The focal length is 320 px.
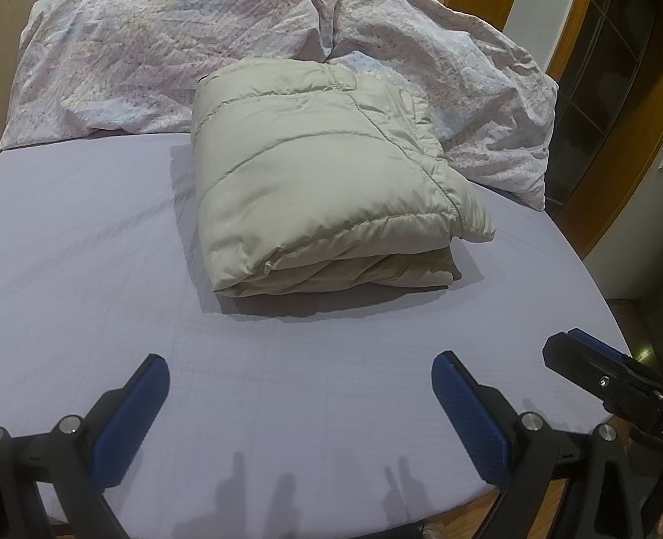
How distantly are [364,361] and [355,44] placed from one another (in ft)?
1.656

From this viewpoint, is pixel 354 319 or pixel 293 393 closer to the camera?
pixel 293 393

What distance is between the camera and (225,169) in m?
0.247

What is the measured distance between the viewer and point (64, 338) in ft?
0.586

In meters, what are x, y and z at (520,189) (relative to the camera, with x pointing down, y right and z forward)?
(-0.179, 0.436, 0.611)

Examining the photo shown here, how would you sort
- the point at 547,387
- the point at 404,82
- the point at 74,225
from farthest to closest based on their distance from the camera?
1. the point at 404,82
2. the point at 547,387
3. the point at 74,225

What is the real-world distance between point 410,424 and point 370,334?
0.088 metres

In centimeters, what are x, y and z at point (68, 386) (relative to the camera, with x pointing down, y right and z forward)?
(8.7, -18.9, 15.8)

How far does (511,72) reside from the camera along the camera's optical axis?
1.647ft

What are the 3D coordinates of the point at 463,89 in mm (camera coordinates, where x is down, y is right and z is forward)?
(-327, 249, 475)

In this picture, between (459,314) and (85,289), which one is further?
(459,314)

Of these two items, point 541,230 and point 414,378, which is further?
point 541,230

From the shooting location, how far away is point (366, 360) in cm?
25.7

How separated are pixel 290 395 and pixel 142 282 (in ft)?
0.519

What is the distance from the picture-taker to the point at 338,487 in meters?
0.180

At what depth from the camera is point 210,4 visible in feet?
1.089

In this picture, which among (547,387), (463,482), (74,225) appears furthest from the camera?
(547,387)

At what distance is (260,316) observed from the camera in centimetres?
25.5

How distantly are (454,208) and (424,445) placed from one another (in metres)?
0.211

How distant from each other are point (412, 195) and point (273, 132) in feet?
0.420

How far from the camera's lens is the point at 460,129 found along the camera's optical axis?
526 millimetres

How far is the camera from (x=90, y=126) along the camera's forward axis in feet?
1.121

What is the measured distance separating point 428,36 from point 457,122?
171 millimetres
